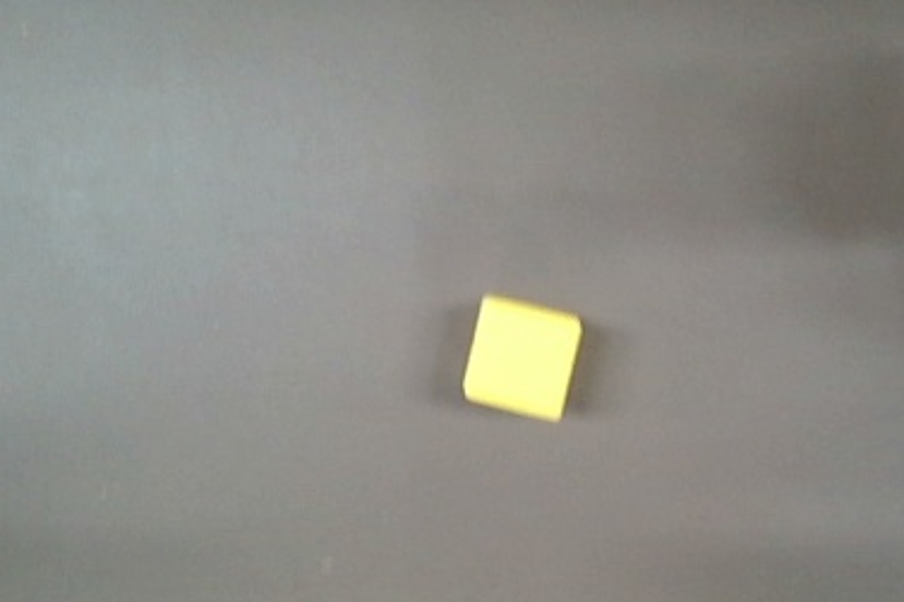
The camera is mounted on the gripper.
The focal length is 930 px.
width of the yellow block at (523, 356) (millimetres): 50
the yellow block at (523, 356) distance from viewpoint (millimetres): 459
